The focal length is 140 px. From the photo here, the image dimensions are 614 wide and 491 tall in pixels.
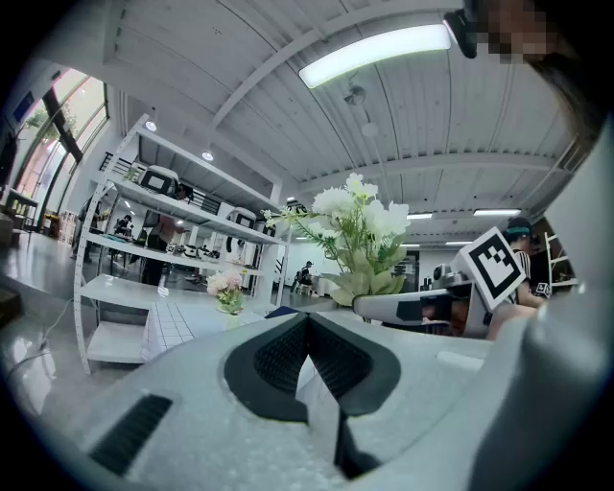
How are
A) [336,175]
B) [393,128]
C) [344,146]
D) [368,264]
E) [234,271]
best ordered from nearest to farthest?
1. [368,264]
2. [234,271]
3. [393,128]
4. [344,146]
5. [336,175]

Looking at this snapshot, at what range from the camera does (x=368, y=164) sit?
218.4cm

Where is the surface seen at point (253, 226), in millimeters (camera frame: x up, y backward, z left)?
(190, -1744, 669)

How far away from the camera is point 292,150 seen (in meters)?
2.144

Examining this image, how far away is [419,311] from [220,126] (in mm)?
2638

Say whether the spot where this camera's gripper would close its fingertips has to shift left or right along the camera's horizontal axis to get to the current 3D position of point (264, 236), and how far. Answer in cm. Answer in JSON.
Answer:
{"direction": "left", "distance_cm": 51.3}

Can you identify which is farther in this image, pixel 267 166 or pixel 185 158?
pixel 267 166

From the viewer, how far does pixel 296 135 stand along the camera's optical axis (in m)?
1.848

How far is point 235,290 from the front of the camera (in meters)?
0.492

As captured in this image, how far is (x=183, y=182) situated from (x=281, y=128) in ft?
4.895

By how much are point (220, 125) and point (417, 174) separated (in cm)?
328.3

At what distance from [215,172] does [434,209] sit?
4436mm

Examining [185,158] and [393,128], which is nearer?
[185,158]

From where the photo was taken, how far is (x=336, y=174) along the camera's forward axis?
8.380ft

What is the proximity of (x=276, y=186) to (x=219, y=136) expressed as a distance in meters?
1.279

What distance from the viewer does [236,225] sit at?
137.3 centimetres

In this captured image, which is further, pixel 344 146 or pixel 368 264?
pixel 344 146

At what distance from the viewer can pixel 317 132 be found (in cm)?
176.1

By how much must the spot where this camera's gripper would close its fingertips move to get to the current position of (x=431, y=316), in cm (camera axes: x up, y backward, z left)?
(-1.8, 0.7, -10.9)

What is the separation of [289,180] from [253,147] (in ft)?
3.119

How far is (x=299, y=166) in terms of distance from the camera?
2538mm

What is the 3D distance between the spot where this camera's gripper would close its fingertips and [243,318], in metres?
0.866

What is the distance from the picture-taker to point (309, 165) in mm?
2480

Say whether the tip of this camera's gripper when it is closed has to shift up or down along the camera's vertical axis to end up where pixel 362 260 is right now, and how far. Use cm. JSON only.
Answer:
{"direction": "up", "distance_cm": 3.1}

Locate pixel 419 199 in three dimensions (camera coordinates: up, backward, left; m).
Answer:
(0.960, -2.750, -2.564)

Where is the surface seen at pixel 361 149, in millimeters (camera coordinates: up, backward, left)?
(1417, -1911, -821)

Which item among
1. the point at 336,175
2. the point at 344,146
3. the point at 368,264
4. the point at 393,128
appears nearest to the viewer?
the point at 368,264
